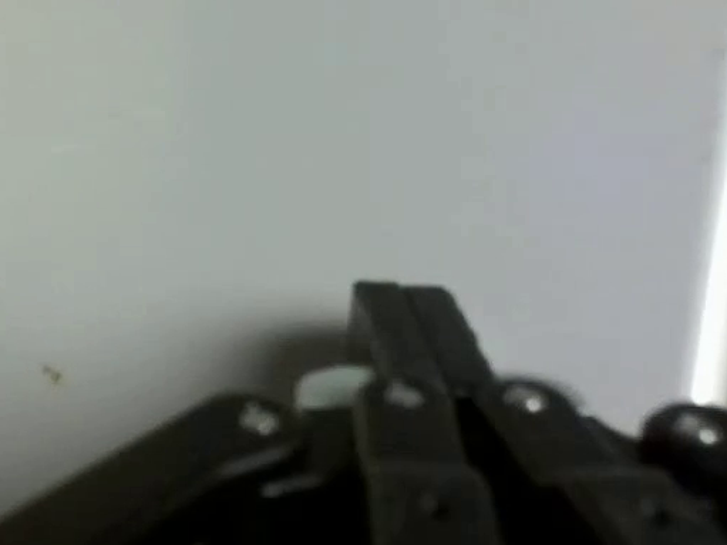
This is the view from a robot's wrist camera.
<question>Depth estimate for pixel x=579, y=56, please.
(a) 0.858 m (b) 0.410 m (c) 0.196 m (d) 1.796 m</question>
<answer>c</answer>
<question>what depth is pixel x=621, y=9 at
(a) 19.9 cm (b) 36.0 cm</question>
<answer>a</answer>
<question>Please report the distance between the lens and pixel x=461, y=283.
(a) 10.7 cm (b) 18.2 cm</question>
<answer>b</answer>
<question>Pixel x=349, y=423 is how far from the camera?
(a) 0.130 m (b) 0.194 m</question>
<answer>a</answer>
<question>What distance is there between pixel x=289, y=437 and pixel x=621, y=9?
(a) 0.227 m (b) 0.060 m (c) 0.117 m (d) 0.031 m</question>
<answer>c</answer>
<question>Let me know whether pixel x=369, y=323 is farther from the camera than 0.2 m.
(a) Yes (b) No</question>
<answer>b</answer>
